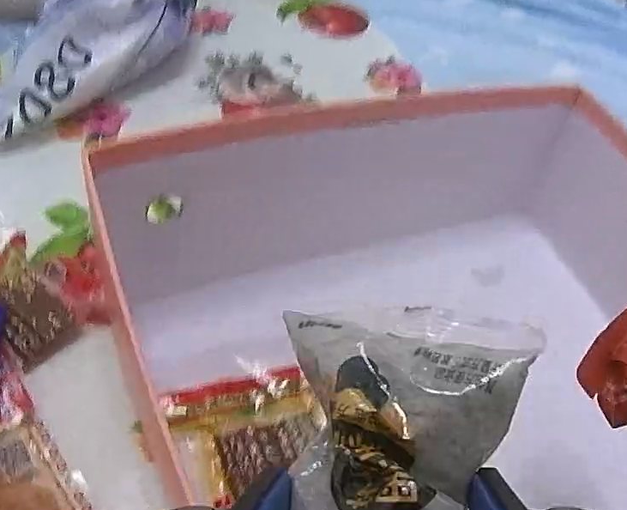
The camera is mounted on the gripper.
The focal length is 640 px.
Can you tell how far pixel (523, 438) is from the camera?
A) 33.7 cm
B) 21.3 cm
C) 8.5 cm
D) 13.5 cm
A)

Estimate the true distance between pixel (598, 18) and pixel (564, 409).
A) 404.5 cm
B) 58.4 cm
C) 212.2 cm
D) 111.3 cm
B)

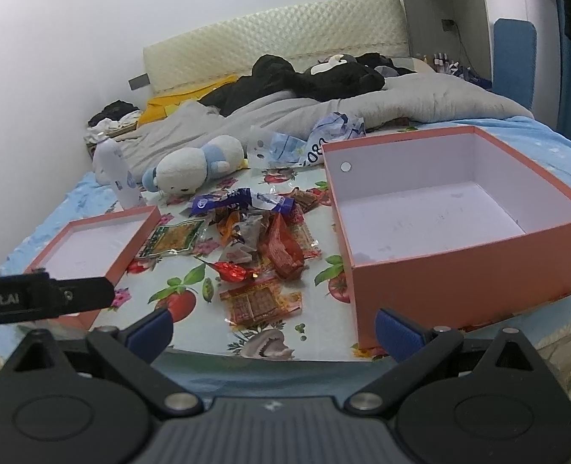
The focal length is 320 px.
Can you tell how far pixel (200, 180) is from the camera?
A) 26.0 cm
B) 72.4 cm
C) 43.4 cm
D) 15.6 cm
B)

Estimate the true distance between pixel (461, 214) and pixel (302, 420).
A) 51.7 cm
B) 25.5 cm
A)

